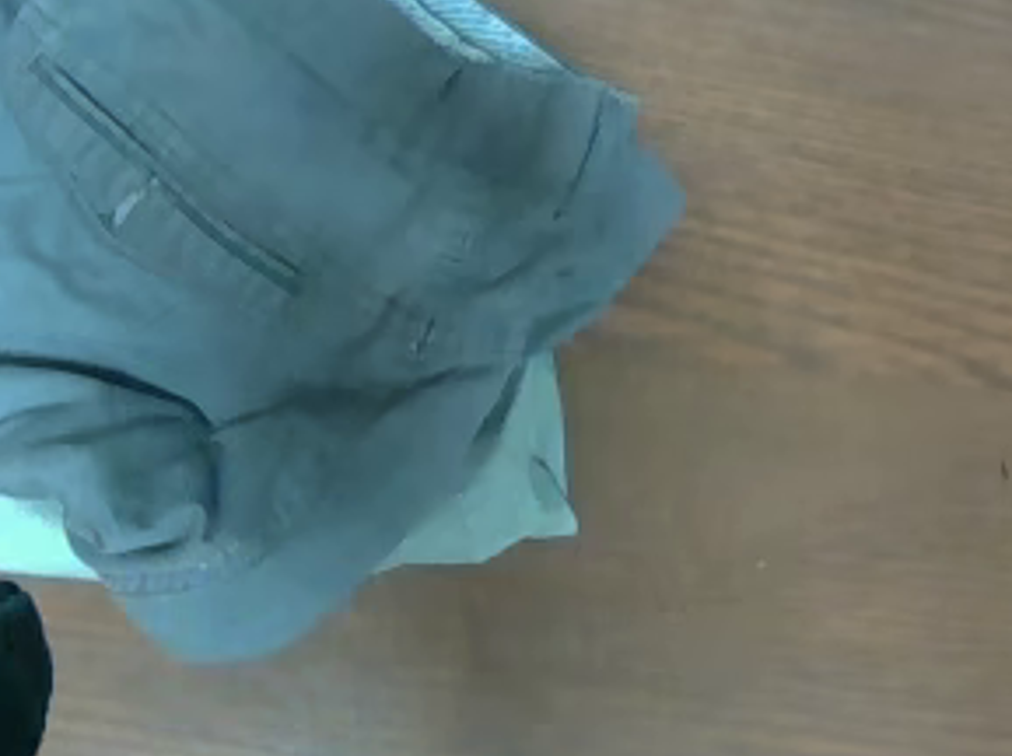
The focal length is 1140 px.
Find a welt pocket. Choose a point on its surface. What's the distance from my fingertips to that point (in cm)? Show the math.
Where the fingertips would meet: pixel (571, 638), depth ≈ 9.5 cm
Welt pocket: pixel (141, 183), depth ≈ 38.6 cm
Ahead = object depth - fingertip depth = 38.6 - 9.5 = 29.1 cm
Right of the fingertips ≈ -14.9 cm
Down from the fingertips ≈ -5.2 cm
Distance = sqrt(ahead^2 + right^2 + down^2) = sqrt(29.1^2 + (-14.9)^2 + (-5.2)^2) = 33.1 cm
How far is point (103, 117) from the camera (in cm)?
39.2
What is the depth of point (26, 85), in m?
0.395
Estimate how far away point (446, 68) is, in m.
0.412
